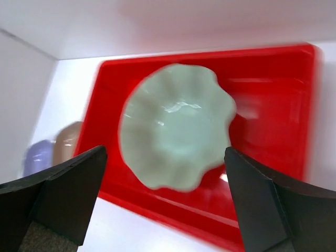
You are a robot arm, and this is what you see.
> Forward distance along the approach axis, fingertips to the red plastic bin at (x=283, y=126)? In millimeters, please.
130
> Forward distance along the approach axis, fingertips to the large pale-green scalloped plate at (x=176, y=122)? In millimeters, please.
175
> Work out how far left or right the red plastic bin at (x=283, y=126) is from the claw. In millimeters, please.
184 right
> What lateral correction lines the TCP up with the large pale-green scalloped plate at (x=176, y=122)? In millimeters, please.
11 right
